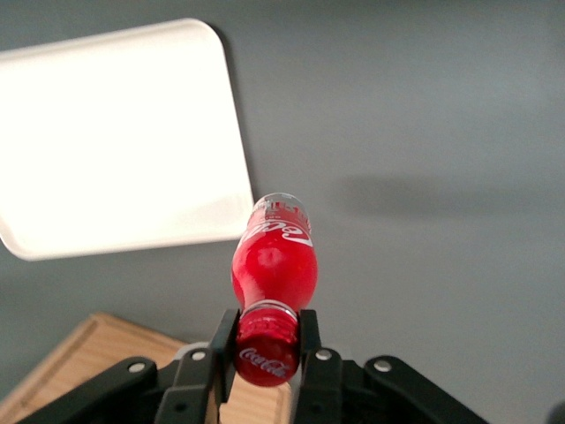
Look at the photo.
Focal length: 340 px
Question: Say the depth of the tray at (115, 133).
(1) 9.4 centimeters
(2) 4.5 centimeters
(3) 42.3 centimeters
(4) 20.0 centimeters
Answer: 3

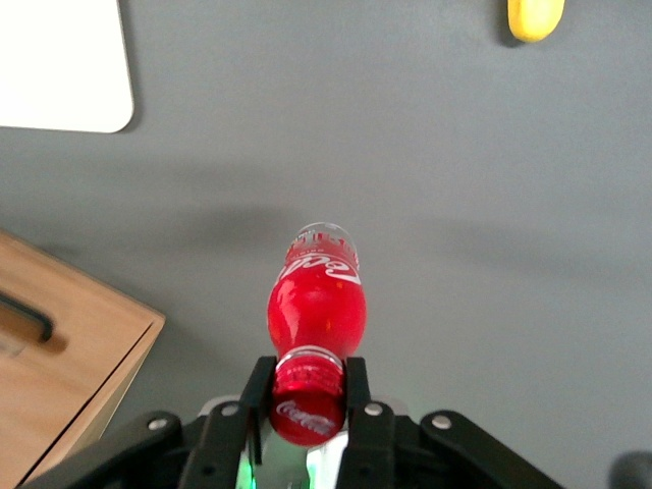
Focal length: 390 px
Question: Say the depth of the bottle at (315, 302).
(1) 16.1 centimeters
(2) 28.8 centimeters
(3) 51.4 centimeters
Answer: 1

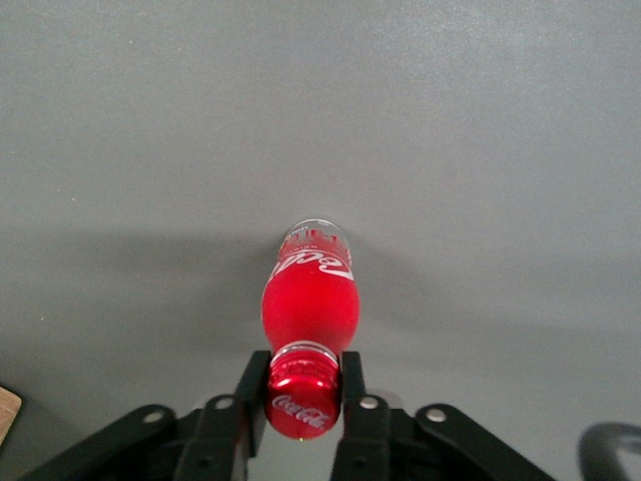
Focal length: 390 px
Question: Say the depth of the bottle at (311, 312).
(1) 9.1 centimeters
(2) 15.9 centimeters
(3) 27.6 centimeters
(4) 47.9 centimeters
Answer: 2

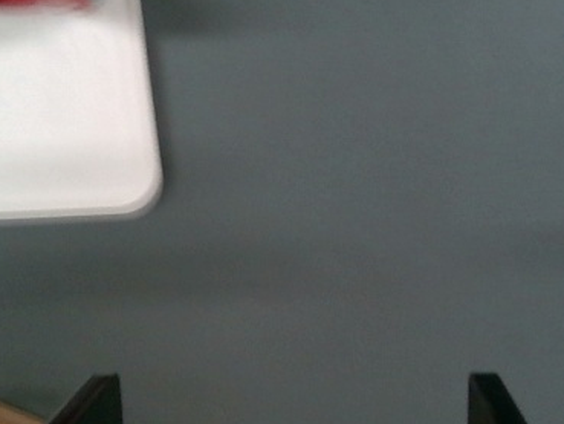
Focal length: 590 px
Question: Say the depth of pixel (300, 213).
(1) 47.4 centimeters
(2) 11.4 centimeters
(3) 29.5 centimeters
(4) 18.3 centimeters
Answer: 1

